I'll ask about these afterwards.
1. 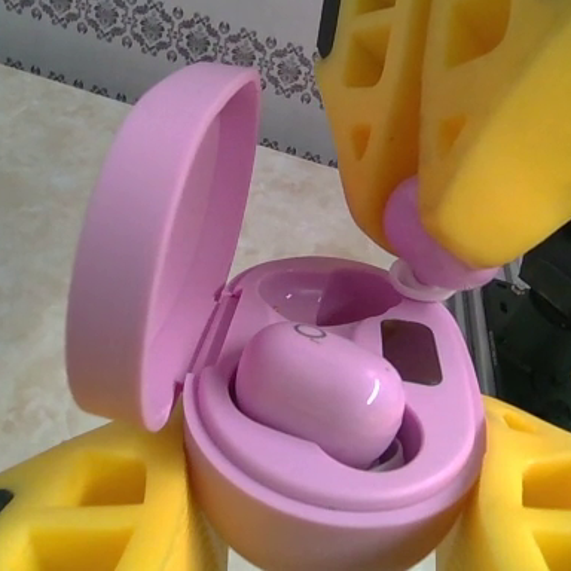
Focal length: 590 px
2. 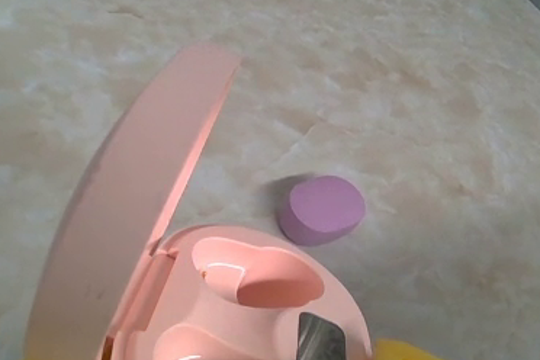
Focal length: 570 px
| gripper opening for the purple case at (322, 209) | 0.061 m. |
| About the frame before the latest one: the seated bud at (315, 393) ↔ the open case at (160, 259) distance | 0.025 m. |
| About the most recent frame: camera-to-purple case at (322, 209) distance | 0.373 m. |
